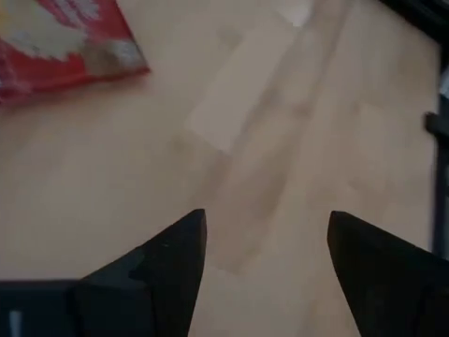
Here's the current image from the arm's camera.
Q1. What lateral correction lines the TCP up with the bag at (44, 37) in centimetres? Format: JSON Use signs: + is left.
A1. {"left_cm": 14.5}

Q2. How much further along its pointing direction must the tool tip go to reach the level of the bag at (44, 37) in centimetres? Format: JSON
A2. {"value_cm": 12.4}

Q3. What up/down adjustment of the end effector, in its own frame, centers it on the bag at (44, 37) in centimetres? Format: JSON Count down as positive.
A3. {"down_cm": -7.1}

